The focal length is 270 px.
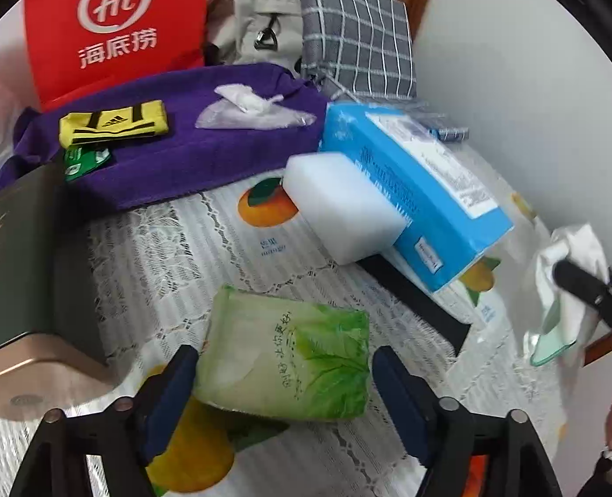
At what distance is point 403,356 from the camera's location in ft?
0.465

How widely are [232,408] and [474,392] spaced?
0.153 m

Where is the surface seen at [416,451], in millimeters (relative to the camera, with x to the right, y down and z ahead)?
(35, 60, 59)

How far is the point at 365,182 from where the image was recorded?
181 mm

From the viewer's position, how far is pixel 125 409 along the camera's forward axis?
0.056 metres

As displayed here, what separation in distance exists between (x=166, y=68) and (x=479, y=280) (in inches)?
16.32

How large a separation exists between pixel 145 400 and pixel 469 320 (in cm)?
20.0

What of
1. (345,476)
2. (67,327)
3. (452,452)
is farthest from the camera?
(345,476)

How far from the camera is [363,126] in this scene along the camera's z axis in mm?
181

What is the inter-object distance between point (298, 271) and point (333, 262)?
0.025m

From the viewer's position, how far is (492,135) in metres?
0.460

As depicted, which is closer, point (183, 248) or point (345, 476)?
point (345, 476)

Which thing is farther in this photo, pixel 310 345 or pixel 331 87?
pixel 331 87

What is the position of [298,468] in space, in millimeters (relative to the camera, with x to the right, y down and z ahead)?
(-1, 101, 95)

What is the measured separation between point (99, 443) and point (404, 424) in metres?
0.093

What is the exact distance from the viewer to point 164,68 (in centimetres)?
25.2

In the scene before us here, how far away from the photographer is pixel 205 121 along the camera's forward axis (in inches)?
9.07

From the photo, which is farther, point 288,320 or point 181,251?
point 181,251

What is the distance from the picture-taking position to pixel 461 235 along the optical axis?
0.138 m

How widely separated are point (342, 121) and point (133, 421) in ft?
0.703

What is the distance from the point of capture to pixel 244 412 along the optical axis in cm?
8.9

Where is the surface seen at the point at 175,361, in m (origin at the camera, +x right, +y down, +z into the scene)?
(-0.048, 0.041, 0.085)

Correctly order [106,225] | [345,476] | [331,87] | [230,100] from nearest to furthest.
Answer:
[345,476]
[106,225]
[230,100]
[331,87]
